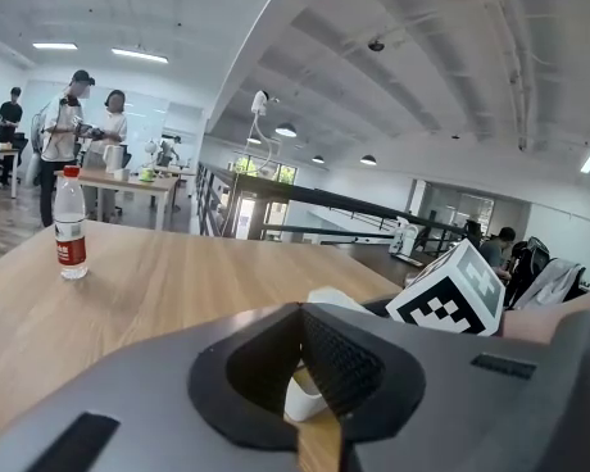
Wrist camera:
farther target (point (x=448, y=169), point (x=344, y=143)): point (x=344, y=143)
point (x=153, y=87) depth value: 3.06 metres
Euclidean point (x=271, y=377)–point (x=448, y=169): 6.24 metres
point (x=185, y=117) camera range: 3.82 metres
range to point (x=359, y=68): 2.68 metres
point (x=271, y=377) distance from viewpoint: 0.08 metres
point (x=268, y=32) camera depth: 1.01 metres
